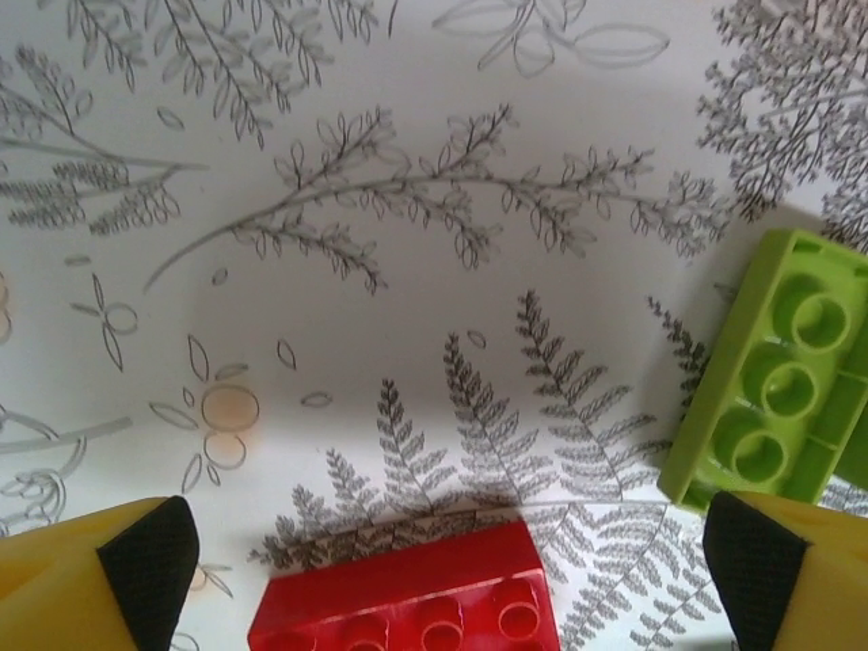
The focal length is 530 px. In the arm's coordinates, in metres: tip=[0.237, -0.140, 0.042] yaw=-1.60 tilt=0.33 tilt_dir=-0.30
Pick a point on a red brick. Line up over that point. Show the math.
Red brick: pixel (408, 602)
Spot straight below the gripper: (435, 455)
Offset right in the picture: about -0.007 m
Offset up in the picture: about -0.025 m
Picture right, in the arm's axes = (cos(yaw), sin(yaw)) = (cos(-1.60), sin(-1.60)) = (-0.029, -1.000)
Picture up, in the arm's axes = (-sin(yaw), cos(yaw)) = (1.000, -0.029)
Move = offset right * picture right + offset up * picture up = -0.007 * (-0.029, -1.000) + (-0.025) * (1.000, -0.029) = (-0.025, 0.008) m
New position = tip + move = (0.237, -0.140) + (-0.025, 0.008) = (0.212, -0.132) m
Length of the move = sqrt((-0.025)^2 + 0.008^2) = 0.026 m
Lined up already (within 0.02 m)? 0.026 >= 0.02, so no
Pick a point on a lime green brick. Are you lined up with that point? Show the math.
Lime green brick: pixel (780, 387)
Spot straight below the gripper: (435, 455)
Offset right in the picture: about 0.076 m
Offset up in the picture: about 0.016 m
Picture right, in the arm's axes = (cos(yaw), sin(yaw)) = (cos(-1.60), sin(-1.60)) = (-0.029, -1.000)
Picture up, in the arm's axes = (-sin(yaw), cos(yaw)) = (1.000, -0.029)
Move = offset right * picture right + offset up * picture up = 0.076 * (-0.029, -1.000) + 0.016 * (1.000, -0.029) = (0.014, -0.076) m
New position = tip + move = (0.237, -0.140) + (0.014, -0.076) = (0.251, -0.216) m
Length of the move = sqrt(0.014^2 + (-0.076)^2) = 0.077 m
Lined up (within 0.02 m)? 0.077 >= 0.02, so no
